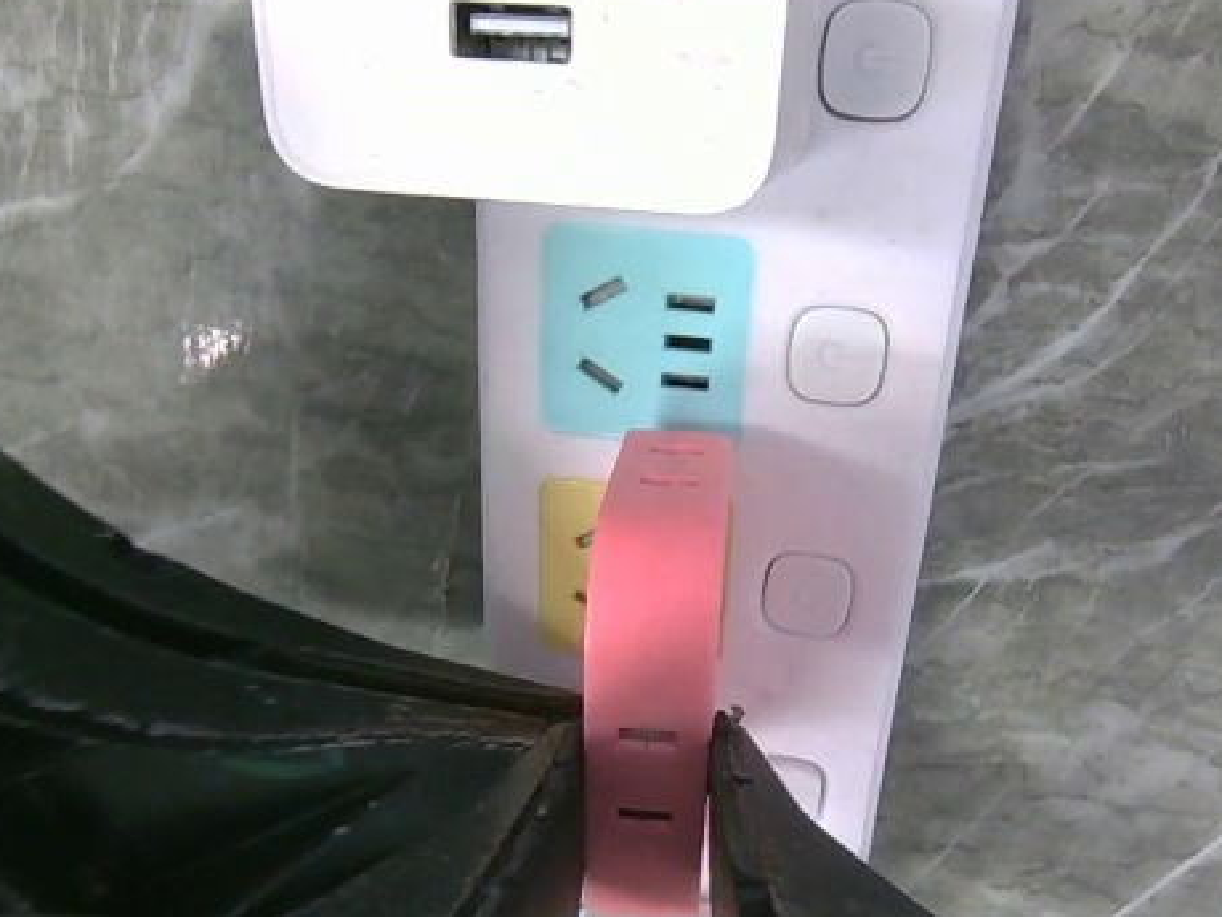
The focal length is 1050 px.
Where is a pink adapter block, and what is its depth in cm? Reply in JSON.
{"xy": [665, 522], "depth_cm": 13.2}
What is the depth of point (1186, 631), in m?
0.207
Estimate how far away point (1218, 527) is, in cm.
19.7
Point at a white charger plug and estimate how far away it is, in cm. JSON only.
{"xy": [604, 97], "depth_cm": 10.1}
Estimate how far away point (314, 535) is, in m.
0.229
